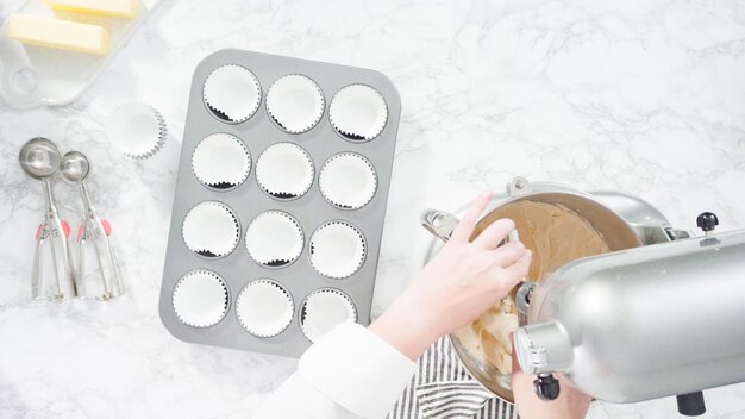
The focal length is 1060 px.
Query: At what distance from the camera does the muffin tin at pixel [279, 200] appear, in meters?
Result: 1.25 metres.
Query: For the white cupcake liner at pixel [221, 162] and the point at [445, 320], whose distance to the camera is larger?
Result: The white cupcake liner at pixel [221, 162].
Query: Roughly how far is the muffin tin at pixel [279, 200] from the white cupcake liner at pixel [221, 162] in the actual scene, in meters?
Result: 0.08 metres.
Query: how far away is the stick of butter at pixel [58, 33] from the camera in this shot
I need it in meters.
Result: 1.28 metres.
Query: Any idea how far the point at [186, 232] is from the stick of butter at pixel [58, 33], in meters?
Result: 0.29 metres.
Query: What's the camera depth reading for the point at [186, 232], in meters?
Result: 1.25 metres.
